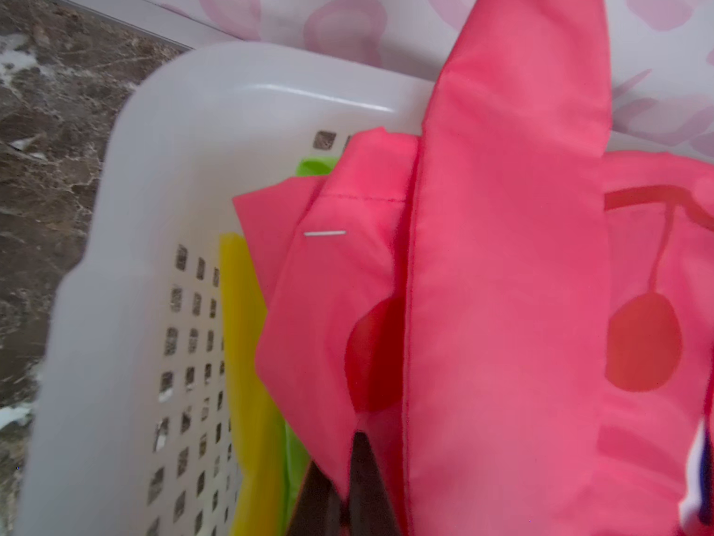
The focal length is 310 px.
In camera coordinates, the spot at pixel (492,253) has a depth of 10.2 centimetres.
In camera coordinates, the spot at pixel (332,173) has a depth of 10.3 centimetres.
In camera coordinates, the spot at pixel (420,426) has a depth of 9.0 centimetres.
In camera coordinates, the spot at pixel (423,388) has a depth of 9.3 centimetres.
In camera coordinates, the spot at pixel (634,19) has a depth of 16.8 centimetres.
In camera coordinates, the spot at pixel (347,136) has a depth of 10.2 centimetres.
